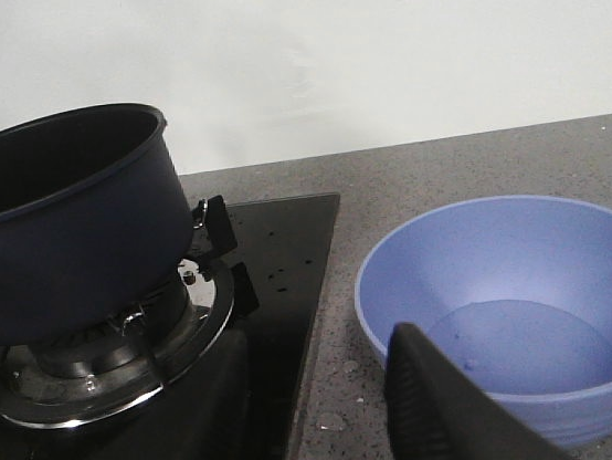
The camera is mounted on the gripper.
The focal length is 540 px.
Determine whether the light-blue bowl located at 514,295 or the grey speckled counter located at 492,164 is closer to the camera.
light-blue bowl
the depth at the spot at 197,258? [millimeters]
441
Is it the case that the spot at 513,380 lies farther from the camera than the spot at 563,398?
Yes
